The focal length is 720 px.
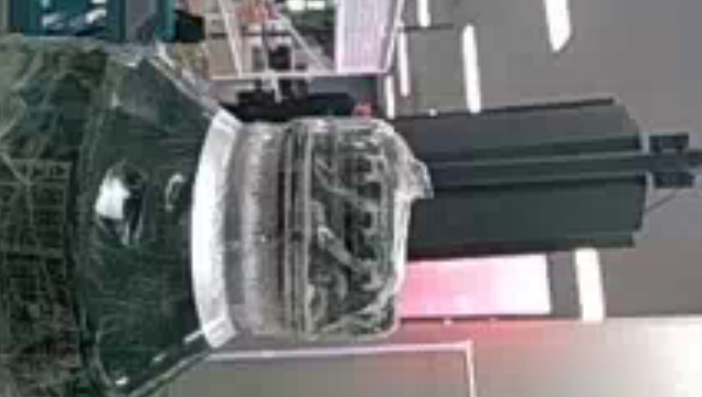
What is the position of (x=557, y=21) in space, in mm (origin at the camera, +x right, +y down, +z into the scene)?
(1220, -1069, 4612)

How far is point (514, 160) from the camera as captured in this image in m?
1.59

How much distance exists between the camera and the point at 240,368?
7.306 ft

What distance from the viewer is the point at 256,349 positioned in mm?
2209

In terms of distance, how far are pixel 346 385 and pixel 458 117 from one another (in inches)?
37.76

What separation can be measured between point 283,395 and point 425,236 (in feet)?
2.77

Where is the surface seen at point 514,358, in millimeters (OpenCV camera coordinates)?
(479, 484, 2258)

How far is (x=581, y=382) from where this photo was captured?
2.25m

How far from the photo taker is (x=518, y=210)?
1.65 metres

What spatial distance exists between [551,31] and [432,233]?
11.184 feet

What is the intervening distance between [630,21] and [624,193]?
2327 millimetres

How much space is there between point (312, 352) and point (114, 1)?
1735mm

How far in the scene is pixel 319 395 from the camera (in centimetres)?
221.6

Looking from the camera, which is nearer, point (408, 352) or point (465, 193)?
point (465, 193)

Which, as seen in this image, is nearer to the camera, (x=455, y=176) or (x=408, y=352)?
(x=455, y=176)

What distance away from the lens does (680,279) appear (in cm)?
324.1

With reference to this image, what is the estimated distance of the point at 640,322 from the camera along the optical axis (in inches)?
90.71

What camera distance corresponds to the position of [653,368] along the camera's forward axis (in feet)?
7.43

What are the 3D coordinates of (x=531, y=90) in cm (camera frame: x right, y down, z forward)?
(118.2, -72.2, 510.9)

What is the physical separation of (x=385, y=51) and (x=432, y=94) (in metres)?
5.23
